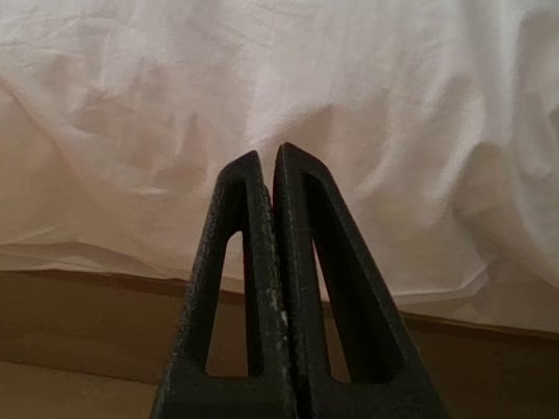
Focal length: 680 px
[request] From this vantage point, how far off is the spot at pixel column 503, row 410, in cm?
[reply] About 92.8 centimetres.
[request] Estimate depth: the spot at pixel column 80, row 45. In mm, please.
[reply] It's roughly 497 millimetres from the lens.
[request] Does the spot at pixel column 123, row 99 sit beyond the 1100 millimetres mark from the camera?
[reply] No.
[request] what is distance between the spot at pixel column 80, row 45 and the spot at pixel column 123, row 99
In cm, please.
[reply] About 5.2 centimetres apart.
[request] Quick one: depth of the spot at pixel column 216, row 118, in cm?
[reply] Roughly 50.9 centimetres.
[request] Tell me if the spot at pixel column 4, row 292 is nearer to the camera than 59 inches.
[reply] Yes.
